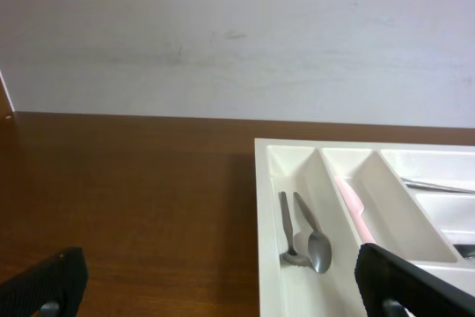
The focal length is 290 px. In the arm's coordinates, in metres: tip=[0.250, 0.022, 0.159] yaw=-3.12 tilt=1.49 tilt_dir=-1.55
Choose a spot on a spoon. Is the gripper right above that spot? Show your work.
Spoon: at (319, 242)
Going straight down, the gripper lands: below the picture
Gap right in the picture ≈ 0.103 m
Gap up in the picture ≈ 0.154 m
Picture right, in the arm's axes = (cos(yaw), sin(yaw)) = (cos(-3.12), sin(-3.12)) = (-1.000, -0.022)
Picture up, in the arm's axes = (-sin(yaw), cos(yaw)) = (0.022, -1.000)
Move = gap right · picture right + gap up · picture up = 0.103 · (-1.000, -0.022) + 0.154 · (0.022, -1.000) = (-0.100, -0.156) m
Goal = tip + move = (0.250, 0.022) + (-0.100, -0.156) = (0.150, -0.134) m
Length of the move = √((-0.100)² + (-0.156)²) = 0.185 m
Lined up (within 0.02 m)? 0.185 ≥ 0.02, so no
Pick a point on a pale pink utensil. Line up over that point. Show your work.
Pale pink utensil: at (354, 203)
Going straight down, the gripper lands: below the picture
Gap right in the picture ≈ 0.175 m
Gap up in the picture ≈ 0.233 m
Picture right, in the arm's axes = (cos(yaw), sin(yaw)) = (cos(-3.12), sin(-3.12)) = (-1.000, -0.022)
Picture up, in the arm's axes = (-sin(yaw), cos(yaw)) = (0.022, -1.000)
Move = gap right · picture right + gap up · picture up = 0.175 · (-1.000, -0.022) + 0.233 · (0.022, -1.000) = (-0.170, -0.237) m
Goal = tip + move = (0.250, 0.022) + (-0.170, -0.237) = (0.080, -0.215) m
Length of the move = √((-0.170)² + (-0.237)²) = 0.292 m
Lined up before the move (within 0.02 m)? 0.292 ≥ 0.02, so no
